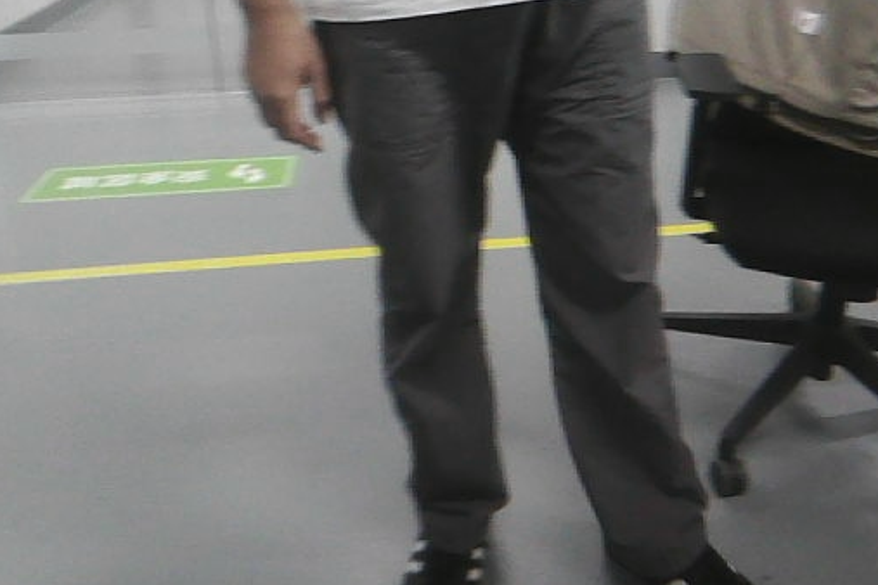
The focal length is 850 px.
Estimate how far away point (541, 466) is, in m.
1.433
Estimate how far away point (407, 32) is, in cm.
83.0
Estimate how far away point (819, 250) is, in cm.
115.6
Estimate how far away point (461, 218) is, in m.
0.953
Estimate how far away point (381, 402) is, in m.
1.606
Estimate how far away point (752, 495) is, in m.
1.349
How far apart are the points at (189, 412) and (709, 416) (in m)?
0.962
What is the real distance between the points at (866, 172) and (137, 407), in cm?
136.1
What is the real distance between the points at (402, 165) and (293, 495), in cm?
71.5
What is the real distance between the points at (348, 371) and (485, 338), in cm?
60.1
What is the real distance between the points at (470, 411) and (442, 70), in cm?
46.9
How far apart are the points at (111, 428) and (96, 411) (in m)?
0.075
